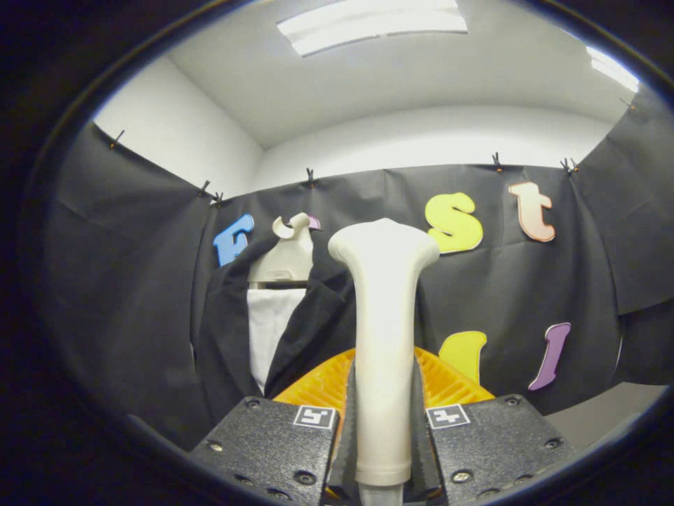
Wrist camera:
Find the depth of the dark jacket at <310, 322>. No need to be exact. Roughly 26 cm.
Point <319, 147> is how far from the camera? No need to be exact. Roughly 180 cm.
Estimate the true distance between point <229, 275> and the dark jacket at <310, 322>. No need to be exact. Roughly 18 cm.
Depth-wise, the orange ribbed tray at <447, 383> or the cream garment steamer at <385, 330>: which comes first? The orange ribbed tray.
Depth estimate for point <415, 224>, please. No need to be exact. Roughly 73 cm.
